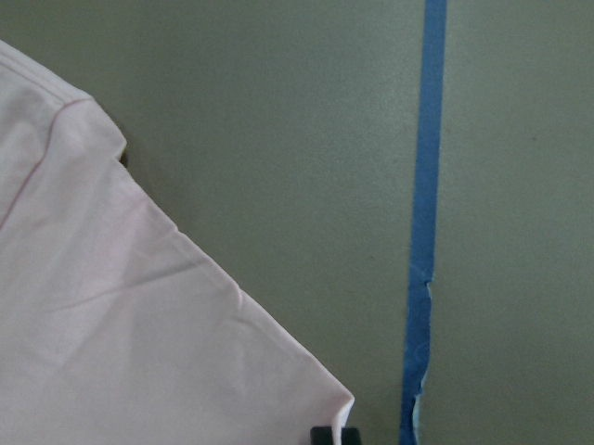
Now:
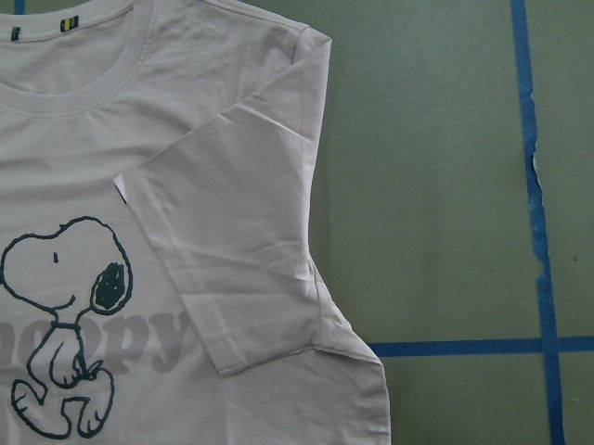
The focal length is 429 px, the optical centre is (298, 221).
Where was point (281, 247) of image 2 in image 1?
out of view
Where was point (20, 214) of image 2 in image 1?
out of view
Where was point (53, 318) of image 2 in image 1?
out of view
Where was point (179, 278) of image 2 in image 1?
out of view
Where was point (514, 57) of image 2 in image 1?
[410, 215]
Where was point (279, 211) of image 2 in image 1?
out of view
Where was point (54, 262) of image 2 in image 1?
out of view
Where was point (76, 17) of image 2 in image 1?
out of view
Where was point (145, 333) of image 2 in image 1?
out of view
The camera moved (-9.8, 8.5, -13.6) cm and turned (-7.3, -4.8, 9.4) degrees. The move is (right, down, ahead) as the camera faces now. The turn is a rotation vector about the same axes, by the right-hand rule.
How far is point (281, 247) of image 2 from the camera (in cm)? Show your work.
In image 1: out of view, so can't triangulate
Depth ≈ 31.5 cm
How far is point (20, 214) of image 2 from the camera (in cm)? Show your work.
In image 1: out of view, so can't triangulate
Depth ≈ 34.9 cm
